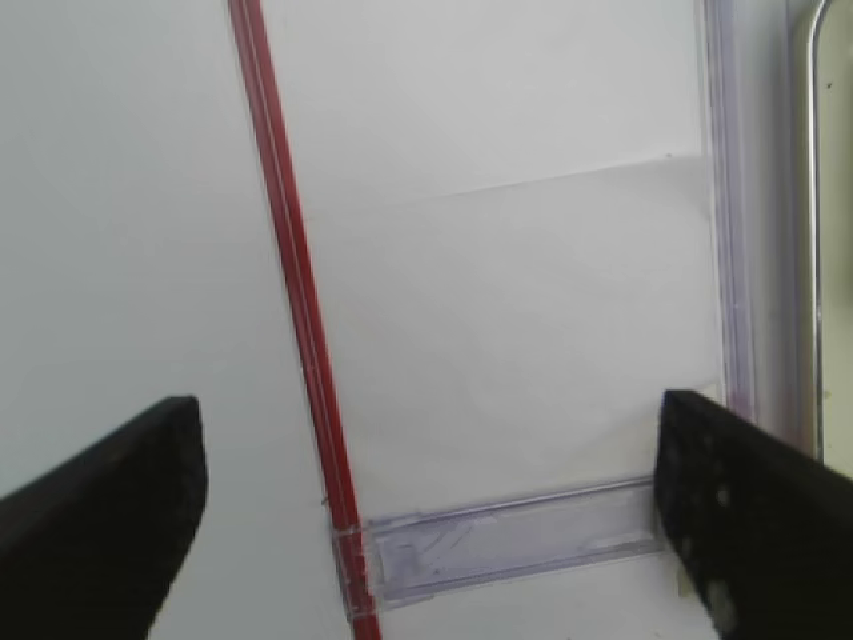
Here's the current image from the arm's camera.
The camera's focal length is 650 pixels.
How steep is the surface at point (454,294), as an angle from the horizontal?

0°

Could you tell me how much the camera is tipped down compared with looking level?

74°

